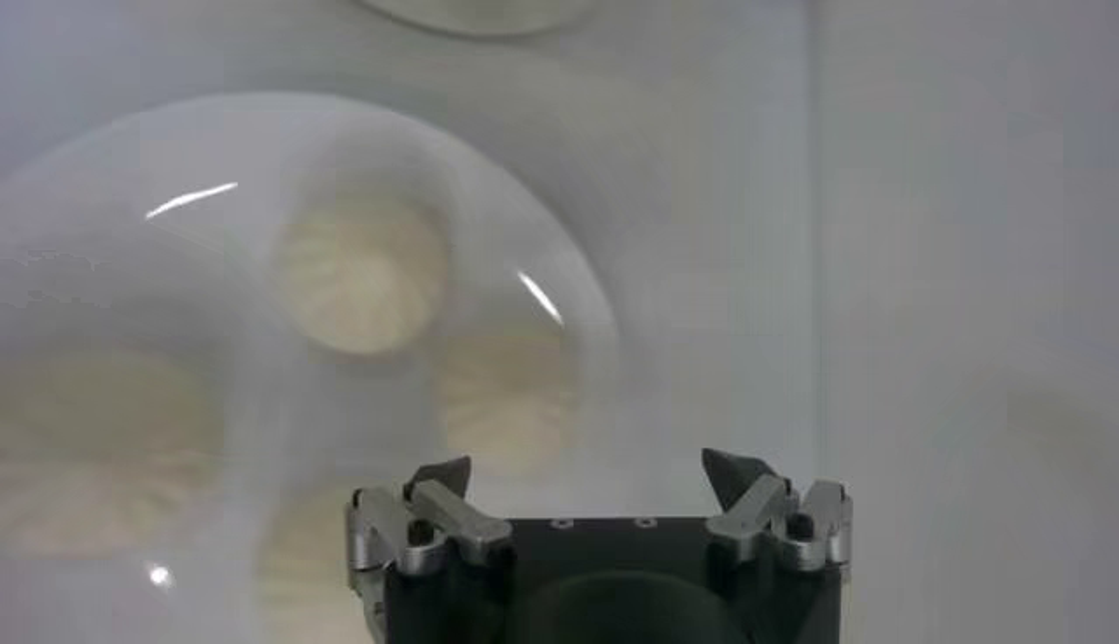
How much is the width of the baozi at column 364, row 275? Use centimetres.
8 cm

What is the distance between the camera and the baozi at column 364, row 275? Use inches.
11 in

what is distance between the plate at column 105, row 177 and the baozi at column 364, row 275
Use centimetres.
11 cm

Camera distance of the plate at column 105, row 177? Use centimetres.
23 cm

